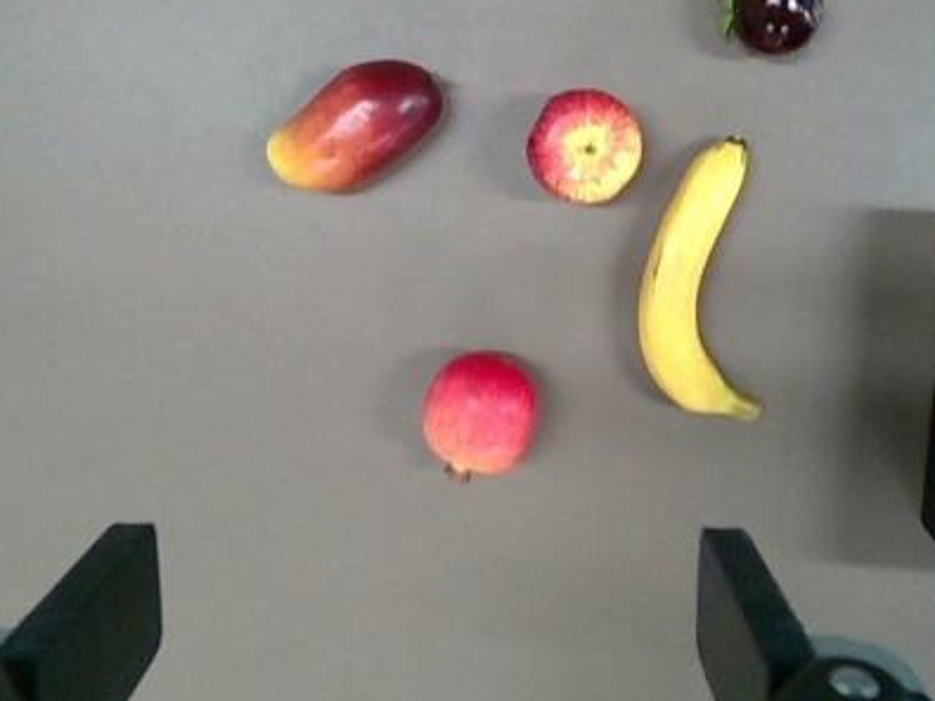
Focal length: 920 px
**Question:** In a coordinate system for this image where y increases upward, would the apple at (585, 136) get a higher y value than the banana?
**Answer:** yes

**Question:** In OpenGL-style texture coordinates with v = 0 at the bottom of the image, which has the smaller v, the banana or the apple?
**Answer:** the banana

